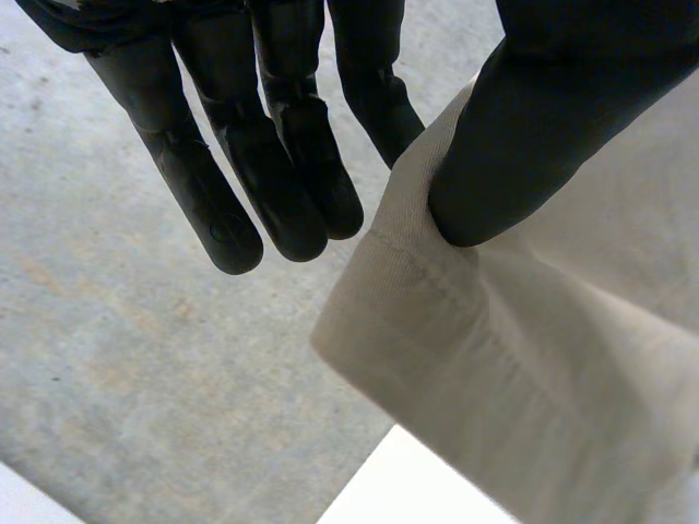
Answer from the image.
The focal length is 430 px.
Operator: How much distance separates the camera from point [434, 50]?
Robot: 82.2 cm
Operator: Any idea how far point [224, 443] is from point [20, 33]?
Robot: 70.8 cm
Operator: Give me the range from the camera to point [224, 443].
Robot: 69.5 cm
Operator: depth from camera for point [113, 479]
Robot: 65.2 cm
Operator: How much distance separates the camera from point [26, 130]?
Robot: 64.3 cm
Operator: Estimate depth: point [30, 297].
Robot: 63.2 cm
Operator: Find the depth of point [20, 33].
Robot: 64.4 cm
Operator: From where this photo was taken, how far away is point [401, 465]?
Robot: 67.2 cm
